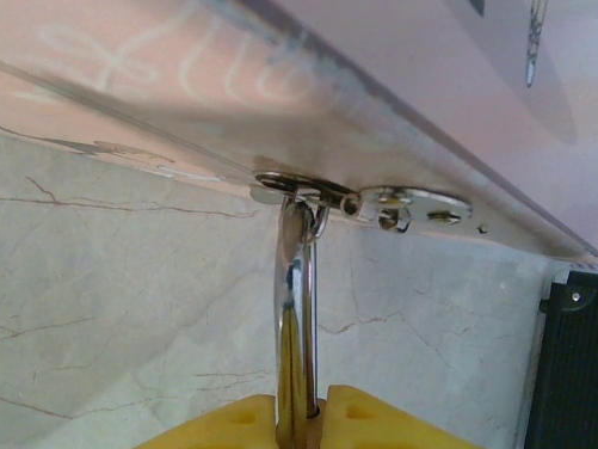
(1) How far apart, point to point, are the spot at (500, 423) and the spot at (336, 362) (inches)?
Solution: 10.6 inches
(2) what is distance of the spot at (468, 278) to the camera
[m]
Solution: 0.294 metres
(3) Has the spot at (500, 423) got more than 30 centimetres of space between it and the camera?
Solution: Yes
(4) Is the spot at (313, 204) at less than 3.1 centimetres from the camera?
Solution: No
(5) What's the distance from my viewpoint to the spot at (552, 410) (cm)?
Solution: 41.0 centimetres
